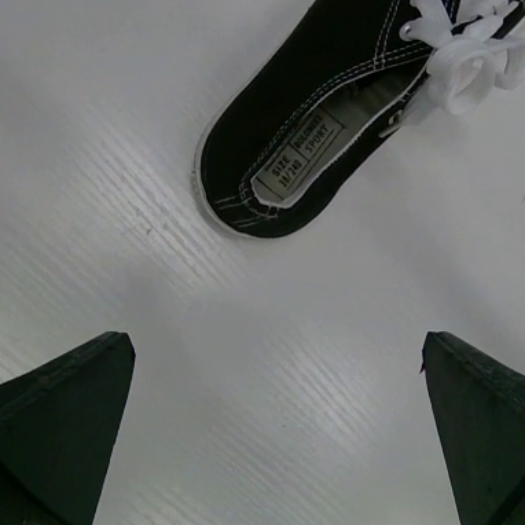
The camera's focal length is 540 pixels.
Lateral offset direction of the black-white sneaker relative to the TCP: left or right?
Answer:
right
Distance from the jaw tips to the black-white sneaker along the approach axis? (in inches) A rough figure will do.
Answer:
5
